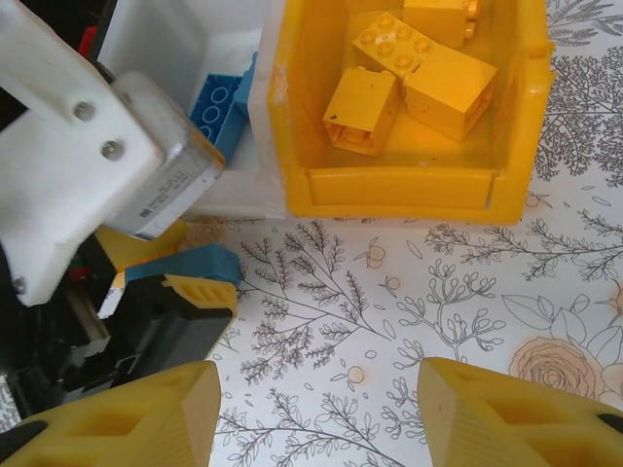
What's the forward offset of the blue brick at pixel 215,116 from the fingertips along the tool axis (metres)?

0.212 metres.

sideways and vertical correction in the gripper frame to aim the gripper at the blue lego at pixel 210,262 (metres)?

Left by 0.060 metres, down by 0.036 metres.

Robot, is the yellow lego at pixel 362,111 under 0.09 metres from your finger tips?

No.

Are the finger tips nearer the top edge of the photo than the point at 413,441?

Yes.

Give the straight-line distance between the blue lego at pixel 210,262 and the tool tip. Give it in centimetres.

14.1 centimetres.

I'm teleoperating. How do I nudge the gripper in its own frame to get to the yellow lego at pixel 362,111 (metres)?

Right by 0.028 metres, up by 0.043 metres, forward by 0.156 metres.

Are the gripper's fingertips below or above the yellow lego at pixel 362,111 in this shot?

Below.

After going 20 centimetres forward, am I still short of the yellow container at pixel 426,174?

No.

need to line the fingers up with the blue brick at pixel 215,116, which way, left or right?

Left.

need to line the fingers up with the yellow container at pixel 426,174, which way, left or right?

Right.

